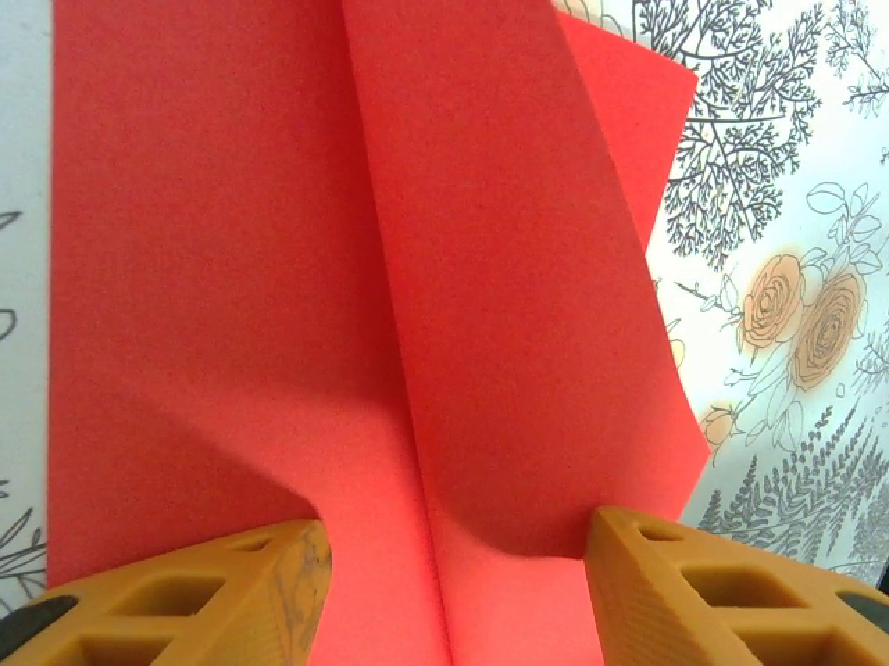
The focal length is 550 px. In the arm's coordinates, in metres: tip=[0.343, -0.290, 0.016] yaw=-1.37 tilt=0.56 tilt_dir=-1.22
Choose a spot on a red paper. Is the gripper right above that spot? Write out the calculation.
Red paper: at (227, 382)
Spot straight below the gripper: (433, 518)
Offset right in the image ≈ -0.030 m
Offset up in the image ≈ 0.034 m
Image right, in the arm's axes = (cos(yaw), sin(yaw)) = (cos(-1.37), sin(-1.37)) = (0.199, -0.980)
Image up, in the arm's axes = (-sin(yaw), cos(yaw)) = (0.980, 0.199)
Move = offset right * image right + offset up * image up = -0.030 * (0.199, -0.980) + 0.034 * (0.980, 0.199) = (0.027, 0.036) m
Goal = tip + move = (0.343, -0.290) + (0.027, 0.036) = (0.370, -0.254) m
Length of the move = sqrt(0.027^2 + 0.036^2) = 0.045 m
Lined up (within 0.02 m)? 0.045 >= 0.02, so no
